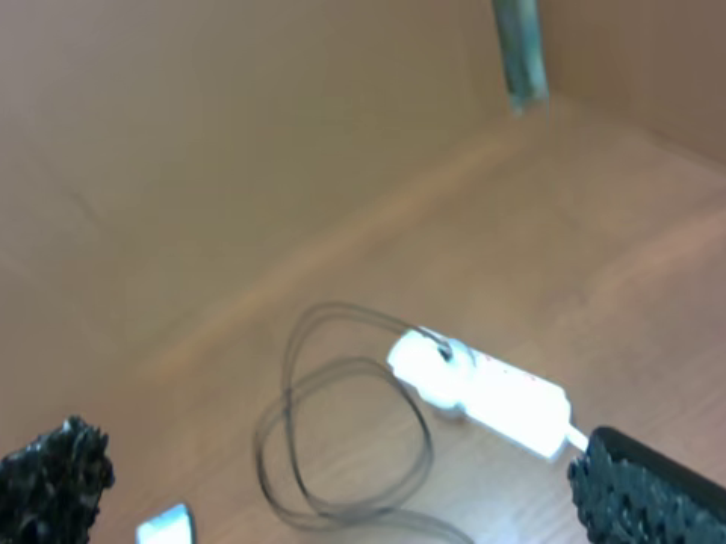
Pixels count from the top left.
Is it the case that the point at (440, 422) is closer to the camera than the point at (366, 275)? Answer yes or no. Yes.
Can you tell how far the point at (47, 318) is from the camera? [mm] Answer in a sentence. From the viewpoint of this photo, the point at (47, 318) is 741 millimeters away.
Say whether the point at (604, 95) is located less than 600 millimeters from the camera that shot this. Answer yes or no. No.
If I'm looking through this camera, how far away is the point at (274, 159)? [mm] Answer in a sentence. Looking through the camera, the point at (274, 159) is about 749 millimeters away.
distance camera the point at (381, 260)
[mm] Answer in a sentence. The estimated depth of the point at (381, 260) from the camera is 764 millimeters.
How far away does the point at (359, 195) sit from the point where this was shot? [mm] Answer in a sentence. The distance from the camera to the point at (359, 195) comes out to 851 millimeters.
